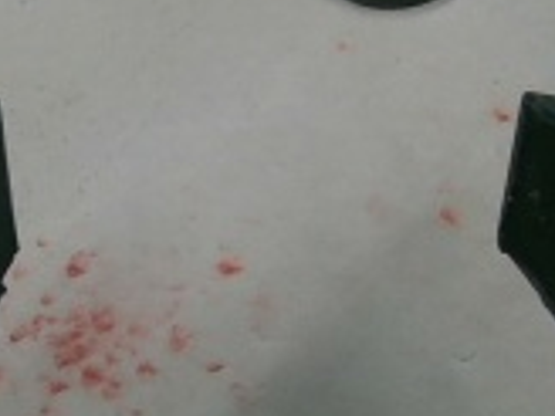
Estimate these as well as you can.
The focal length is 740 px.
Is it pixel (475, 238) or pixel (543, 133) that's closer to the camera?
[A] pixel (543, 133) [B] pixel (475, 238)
A
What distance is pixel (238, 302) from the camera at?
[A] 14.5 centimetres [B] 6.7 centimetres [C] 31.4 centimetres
A
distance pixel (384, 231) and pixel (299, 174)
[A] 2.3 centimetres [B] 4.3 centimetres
A
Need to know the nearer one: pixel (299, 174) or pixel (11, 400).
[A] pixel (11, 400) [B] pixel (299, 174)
A
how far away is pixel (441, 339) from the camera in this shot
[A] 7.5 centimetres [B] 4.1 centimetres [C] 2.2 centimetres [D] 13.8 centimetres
D
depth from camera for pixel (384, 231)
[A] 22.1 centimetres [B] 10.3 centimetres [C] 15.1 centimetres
C
